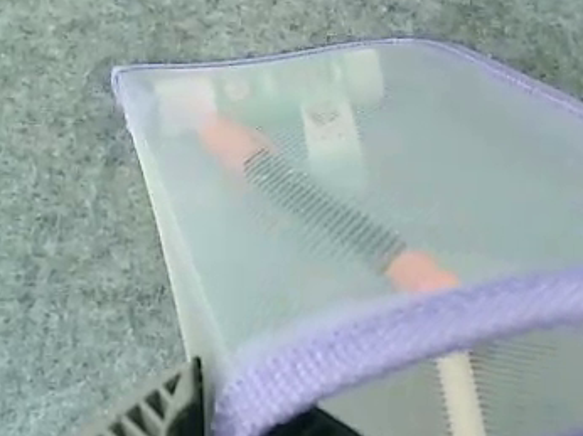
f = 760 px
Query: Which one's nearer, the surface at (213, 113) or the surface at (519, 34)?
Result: The surface at (213, 113)
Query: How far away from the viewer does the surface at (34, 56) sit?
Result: 29 cm
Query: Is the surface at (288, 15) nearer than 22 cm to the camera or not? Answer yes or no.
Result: No
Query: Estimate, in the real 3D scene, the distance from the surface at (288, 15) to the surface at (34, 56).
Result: 10 cm
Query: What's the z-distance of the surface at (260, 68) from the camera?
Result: 29 cm
